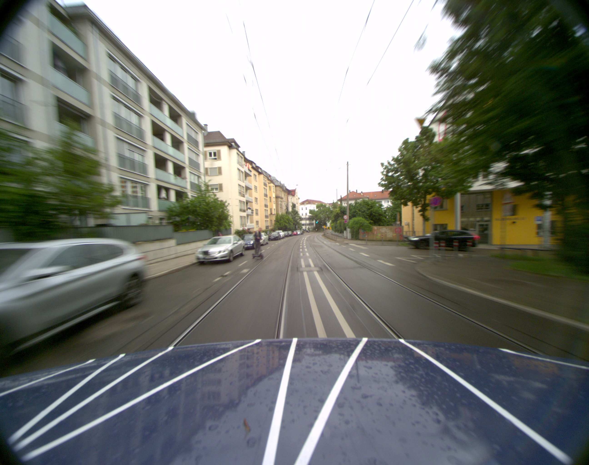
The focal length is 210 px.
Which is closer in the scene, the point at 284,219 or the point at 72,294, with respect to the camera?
the point at 72,294

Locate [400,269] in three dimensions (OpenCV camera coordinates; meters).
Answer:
(4.68, 1.53, 9.24)

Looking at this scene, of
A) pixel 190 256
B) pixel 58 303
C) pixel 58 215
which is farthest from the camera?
pixel 190 256

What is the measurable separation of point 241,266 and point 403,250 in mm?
13224

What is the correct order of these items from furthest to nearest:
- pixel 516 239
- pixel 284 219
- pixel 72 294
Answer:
pixel 284 219 > pixel 516 239 > pixel 72 294

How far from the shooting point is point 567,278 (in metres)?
5.58

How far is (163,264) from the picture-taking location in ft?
38.4

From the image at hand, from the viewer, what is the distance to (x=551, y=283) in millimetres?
5660

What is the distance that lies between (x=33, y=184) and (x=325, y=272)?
34.9 feet

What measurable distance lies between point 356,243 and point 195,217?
1639cm

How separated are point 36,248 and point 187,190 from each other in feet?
55.9

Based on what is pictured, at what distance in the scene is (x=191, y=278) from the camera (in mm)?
8270

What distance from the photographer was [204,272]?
950 centimetres

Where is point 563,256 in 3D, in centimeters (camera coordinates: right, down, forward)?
(792, 65, 611)

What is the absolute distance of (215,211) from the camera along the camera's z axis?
65.0 feet

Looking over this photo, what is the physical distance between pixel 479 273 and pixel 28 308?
11581 millimetres

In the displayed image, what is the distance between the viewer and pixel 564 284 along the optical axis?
5.62m

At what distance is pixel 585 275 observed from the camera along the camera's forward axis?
575 centimetres

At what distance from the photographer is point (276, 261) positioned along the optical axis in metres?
11.6

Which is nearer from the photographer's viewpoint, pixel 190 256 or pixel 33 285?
pixel 33 285

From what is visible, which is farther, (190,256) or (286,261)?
(190,256)

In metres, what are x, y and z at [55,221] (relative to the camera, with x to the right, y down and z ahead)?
(-9.51, -0.52, 8.18)

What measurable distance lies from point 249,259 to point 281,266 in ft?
12.7
